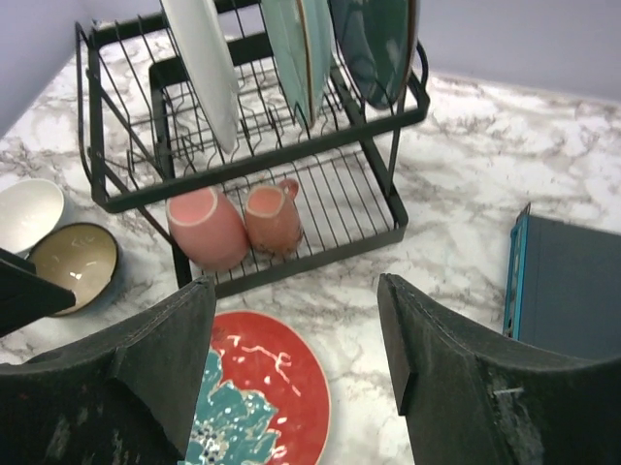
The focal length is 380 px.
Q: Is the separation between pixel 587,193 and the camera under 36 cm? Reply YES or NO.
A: NO
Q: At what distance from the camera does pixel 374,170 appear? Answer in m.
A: 0.53 m
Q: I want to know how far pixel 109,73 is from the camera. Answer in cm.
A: 68 cm
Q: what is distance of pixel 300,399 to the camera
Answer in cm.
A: 42 cm
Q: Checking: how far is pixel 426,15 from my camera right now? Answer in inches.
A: 23 in
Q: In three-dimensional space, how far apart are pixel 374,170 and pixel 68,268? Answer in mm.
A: 431 mm
